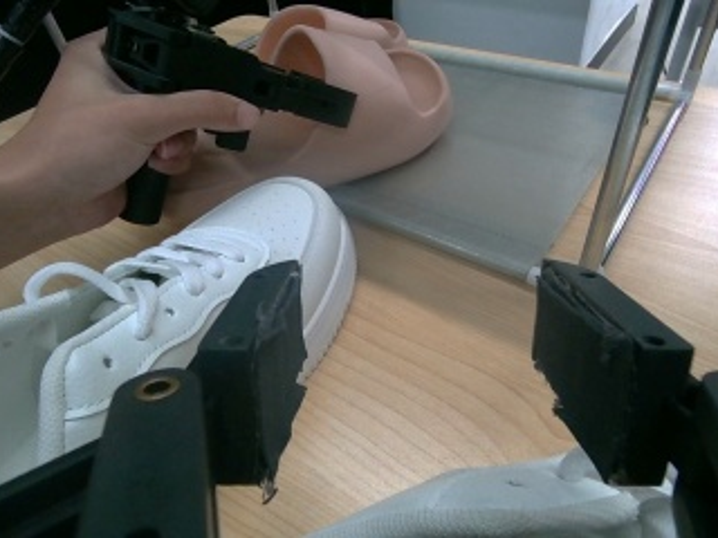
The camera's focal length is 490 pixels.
* **farther object (the point at x=714, y=45 | the point at x=7, y=413):** the point at x=714, y=45
* **straight-line distance the point at x=7, y=413 to the point at x=387, y=433:** 15 cm
* **depth at the point at x=259, y=507:** 21 cm
* **the point at x=259, y=301 depth value:** 9 cm
* **measured depth of the point at x=151, y=299:** 17 cm
